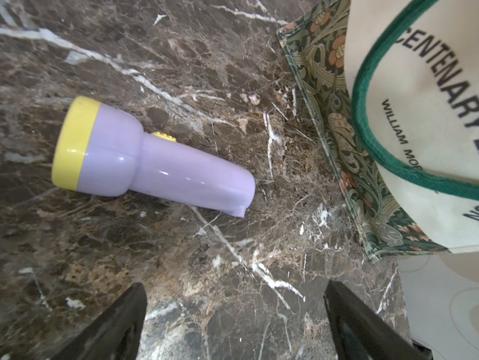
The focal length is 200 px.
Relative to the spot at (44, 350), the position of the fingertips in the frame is higher.
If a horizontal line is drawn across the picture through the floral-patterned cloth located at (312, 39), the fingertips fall below it.
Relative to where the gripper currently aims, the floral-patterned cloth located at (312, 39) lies 9.6 cm to the right and 12.0 cm up.
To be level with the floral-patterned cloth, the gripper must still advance 23.2 cm.
